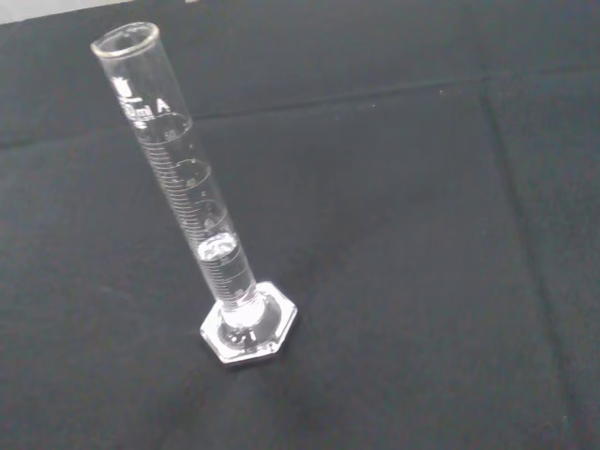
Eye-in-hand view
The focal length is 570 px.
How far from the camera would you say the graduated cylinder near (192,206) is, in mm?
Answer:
That's 286 millimetres.
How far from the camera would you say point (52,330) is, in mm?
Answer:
That's 401 millimetres.
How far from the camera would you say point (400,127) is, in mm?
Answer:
That's 491 millimetres.
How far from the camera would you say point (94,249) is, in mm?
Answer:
That's 454 millimetres.
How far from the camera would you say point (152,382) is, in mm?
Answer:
That's 353 millimetres.
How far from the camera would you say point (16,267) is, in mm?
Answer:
That's 457 millimetres.
